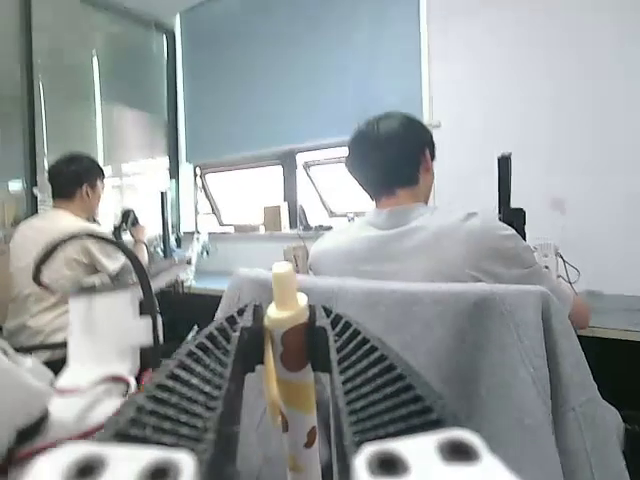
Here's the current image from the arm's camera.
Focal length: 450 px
<question>Which is the closer of the two, the spot at [169, 107] or the spot at [196, 425]? Reply in plain English.</question>
<answer>When the spot at [169, 107] and the spot at [196, 425] are compared by distance to the camera, the closer is the spot at [196, 425].</answer>
<question>The spot at [385, 74] or the spot at [435, 313]: which one is nearer the camera? Reply in plain English.</question>
<answer>Between the spot at [435, 313] and the spot at [385, 74], the nearer to the camera turns out to be the spot at [435, 313].</answer>
<question>Give me the difference in range between the spot at [125, 96] and the spot at [435, 45], the first being farther. Reply in plain English.</question>
<answer>With the spot at [435, 45] set to zero depth, the spot at [125, 96] sits at 106 cm.</answer>
<question>How far from the spot at [385, 74] is the spot at [196, 425]? Reply in plain English.</question>
<answer>The distance separating the spot at [196, 425] and the spot at [385, 74] is roughly 234 cm.</answer>
<question>What is the distance between the camera and the spot at [589, 184]? Reply in plain English.</question>
<answer>The distance between the lens and the spot at [589, 184] is 170 cm.</answer>
<question>Measure the spot at [435, 45] to the spot at [125, 96], straight line. Reply in plain English.</question>
<answer>The distance from the spot at [435, 45] to the spot at [125, 96] is 213 cm.</answer>
